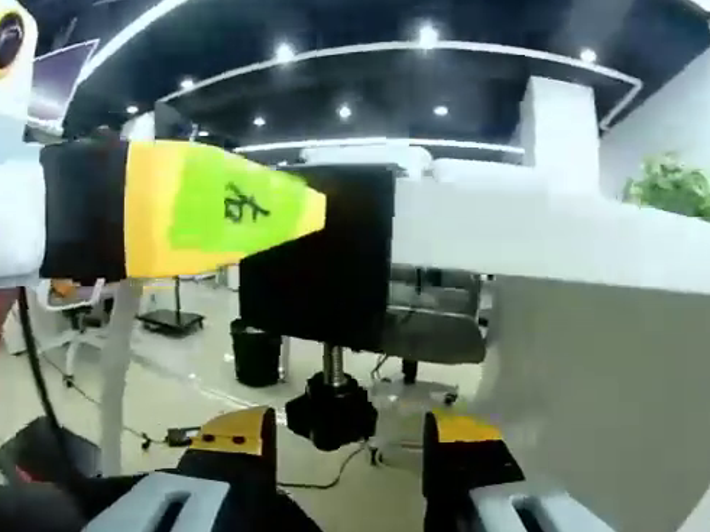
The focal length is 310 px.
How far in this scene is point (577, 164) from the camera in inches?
91.43

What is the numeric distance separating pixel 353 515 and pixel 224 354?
1.231 meters

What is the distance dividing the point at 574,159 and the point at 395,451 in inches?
118.83

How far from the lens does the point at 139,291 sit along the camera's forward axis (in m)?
0.507

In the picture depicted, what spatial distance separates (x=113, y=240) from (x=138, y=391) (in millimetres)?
1463

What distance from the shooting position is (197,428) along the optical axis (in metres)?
0.896

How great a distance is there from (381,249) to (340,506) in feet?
2.936

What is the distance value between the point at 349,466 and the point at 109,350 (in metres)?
0.781

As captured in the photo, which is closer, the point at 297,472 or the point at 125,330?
the point at 125,330

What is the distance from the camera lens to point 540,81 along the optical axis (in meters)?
2.342

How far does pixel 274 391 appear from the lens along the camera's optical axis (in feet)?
4.251

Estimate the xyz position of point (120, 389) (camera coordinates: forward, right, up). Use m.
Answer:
(0.470, -0.501, -0.266)

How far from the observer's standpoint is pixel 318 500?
677mm

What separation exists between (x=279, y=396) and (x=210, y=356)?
58.1 cm

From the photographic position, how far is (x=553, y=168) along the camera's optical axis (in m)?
2.419

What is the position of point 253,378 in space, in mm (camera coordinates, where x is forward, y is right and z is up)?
(1319, -477, -531)

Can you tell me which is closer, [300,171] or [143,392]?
[300,171]

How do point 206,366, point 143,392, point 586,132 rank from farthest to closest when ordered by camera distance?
1. point 586,132
2. point 206,366
3. point 143,392

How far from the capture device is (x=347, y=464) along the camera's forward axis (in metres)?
0.847

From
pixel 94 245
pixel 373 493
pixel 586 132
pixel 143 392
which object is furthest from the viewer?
pixel 586 132

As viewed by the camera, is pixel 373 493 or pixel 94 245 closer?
pixel 94 245

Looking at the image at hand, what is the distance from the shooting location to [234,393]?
1.210 m

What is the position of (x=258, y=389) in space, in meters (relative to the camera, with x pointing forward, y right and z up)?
(1.286, -0.449, -0.575)
